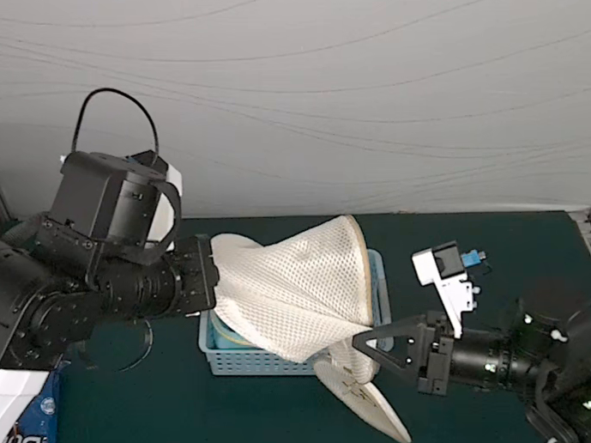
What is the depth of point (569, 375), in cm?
56.8
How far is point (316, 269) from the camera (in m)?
0.67
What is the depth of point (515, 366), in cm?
60.8
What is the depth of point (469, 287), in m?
0.64
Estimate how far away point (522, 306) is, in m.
0.57
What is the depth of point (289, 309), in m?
0.64
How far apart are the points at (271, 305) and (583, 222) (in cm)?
89.4
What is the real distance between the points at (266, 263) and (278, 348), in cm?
9.3
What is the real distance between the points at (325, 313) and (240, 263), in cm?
10.3
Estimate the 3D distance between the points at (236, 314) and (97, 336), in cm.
20.9
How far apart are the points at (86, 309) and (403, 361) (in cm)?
36.9
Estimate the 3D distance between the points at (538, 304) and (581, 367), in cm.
7.5
